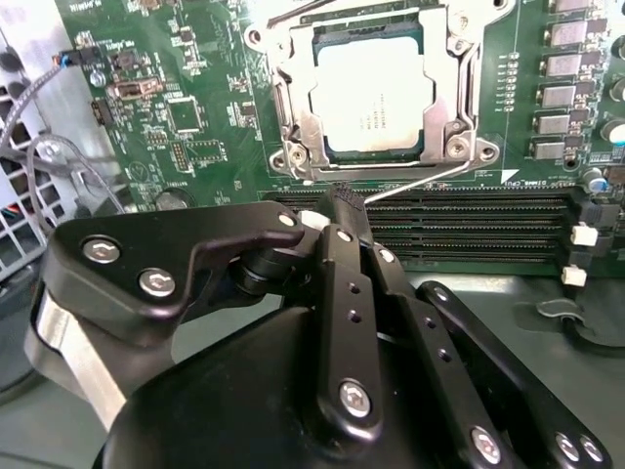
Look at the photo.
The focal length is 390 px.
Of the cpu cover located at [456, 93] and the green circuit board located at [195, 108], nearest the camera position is the cpu cover.
